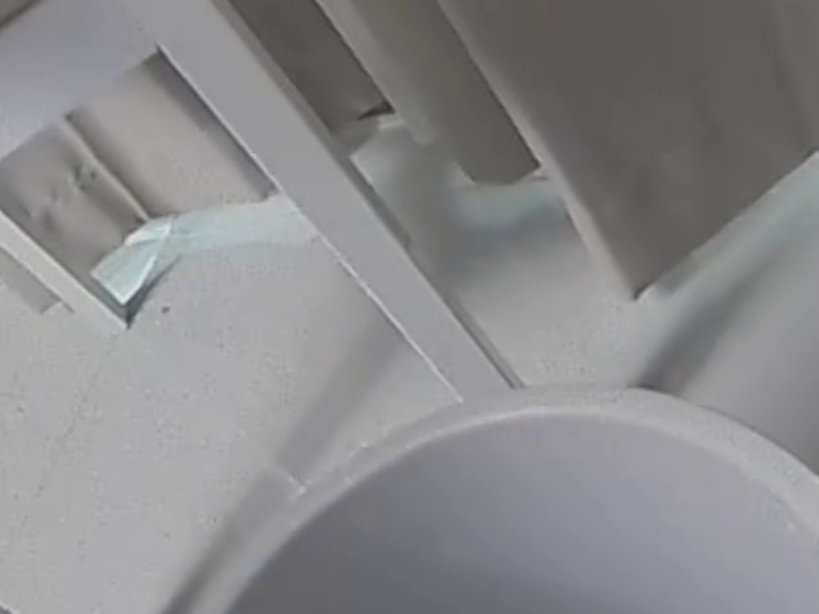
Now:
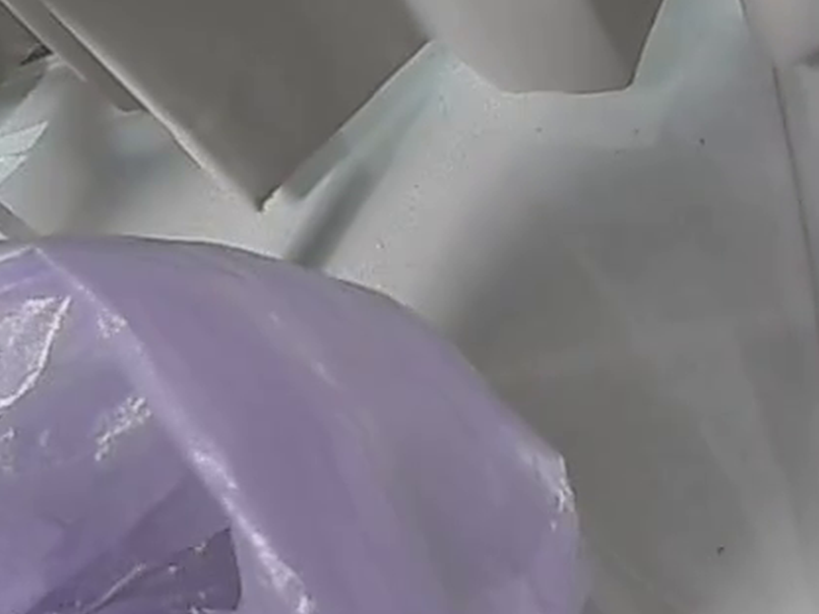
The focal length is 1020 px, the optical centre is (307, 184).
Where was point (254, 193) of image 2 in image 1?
[632, 284]
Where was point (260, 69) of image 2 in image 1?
[669, 162]
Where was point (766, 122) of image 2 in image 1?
out of view
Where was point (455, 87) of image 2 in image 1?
out of view
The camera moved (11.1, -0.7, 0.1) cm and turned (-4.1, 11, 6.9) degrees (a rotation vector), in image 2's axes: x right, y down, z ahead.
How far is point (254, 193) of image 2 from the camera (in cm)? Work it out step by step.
Match in image 1: (632, 284)
Lens distortion: too large to triangulate
Estimated depth: about 60.5 cm
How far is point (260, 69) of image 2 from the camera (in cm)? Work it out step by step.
Match in image 1: (669, 162)
Lens distortion: too large to triangulate
Estimated depth: about 56.6 cm
